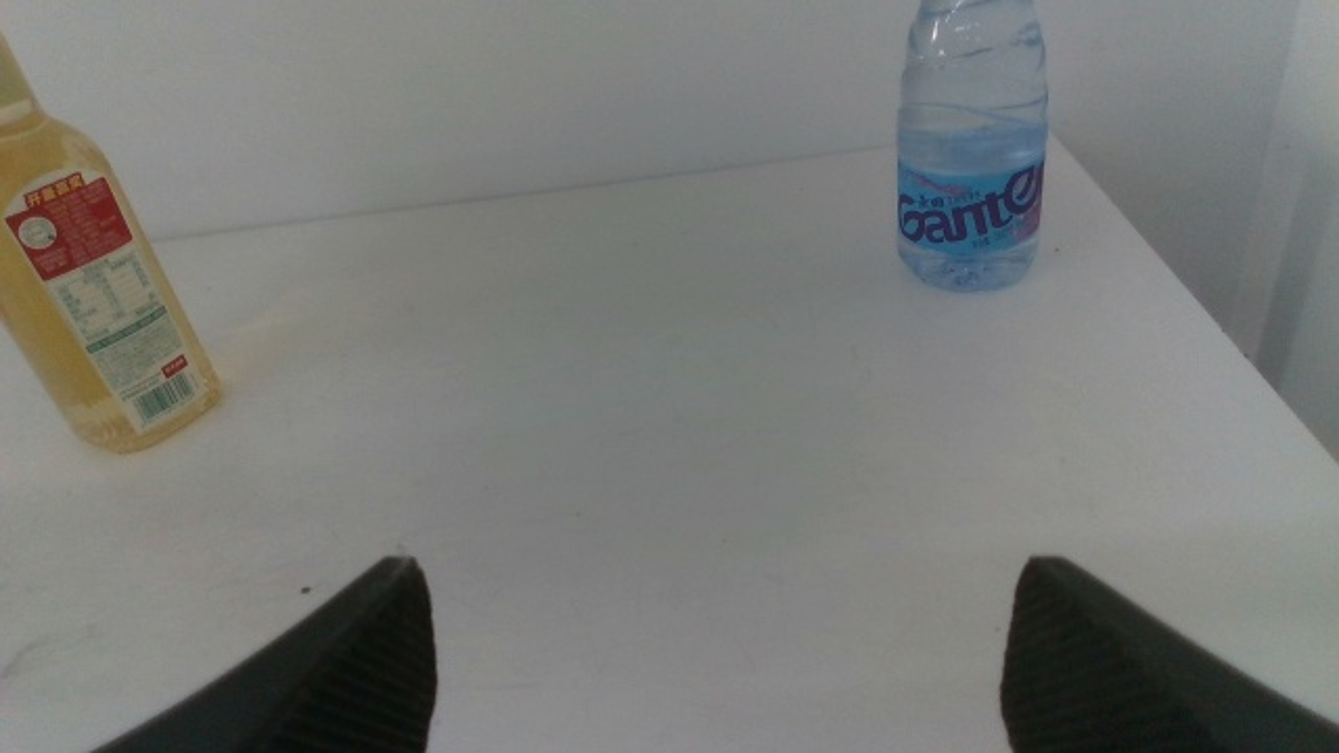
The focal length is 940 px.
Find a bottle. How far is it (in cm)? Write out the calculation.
Position in the image: (973, 74)
Edges: (898, 145), (1045, 145)
Span in the image = 1045 − 898 = 147 px
Physical span ≈ 6.3 cm
Distance = focal length × physical span ÷ span in the image = 940 × 6.3 ÷ 147 = 40.3 cm
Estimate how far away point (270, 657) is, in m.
0.090
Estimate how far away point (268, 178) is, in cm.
62.6
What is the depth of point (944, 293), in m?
0.452
